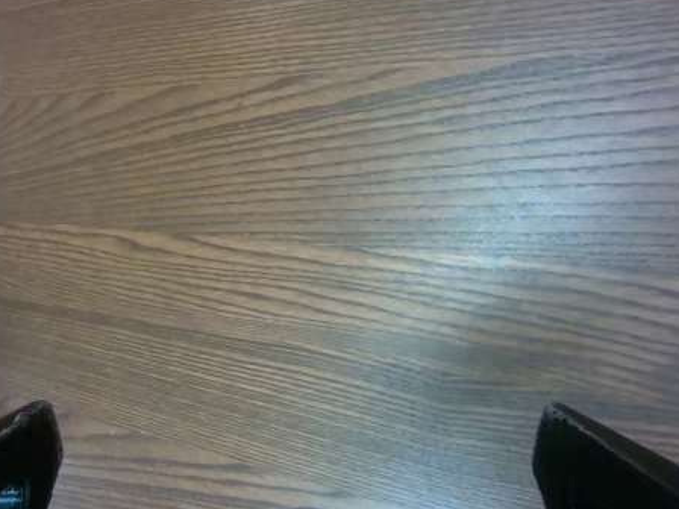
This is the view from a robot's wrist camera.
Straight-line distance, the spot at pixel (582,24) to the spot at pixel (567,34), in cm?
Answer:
0.9 cm.
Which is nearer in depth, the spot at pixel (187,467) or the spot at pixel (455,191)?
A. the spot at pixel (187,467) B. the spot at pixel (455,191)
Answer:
B.
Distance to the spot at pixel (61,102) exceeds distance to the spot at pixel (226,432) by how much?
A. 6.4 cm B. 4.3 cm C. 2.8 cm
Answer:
A.
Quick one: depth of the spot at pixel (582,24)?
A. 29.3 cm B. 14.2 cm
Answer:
A.
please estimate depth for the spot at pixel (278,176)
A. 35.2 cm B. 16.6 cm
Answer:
A.
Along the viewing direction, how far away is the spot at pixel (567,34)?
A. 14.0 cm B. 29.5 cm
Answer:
B.
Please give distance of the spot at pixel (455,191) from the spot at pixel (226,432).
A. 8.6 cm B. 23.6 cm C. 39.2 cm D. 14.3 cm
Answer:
B.
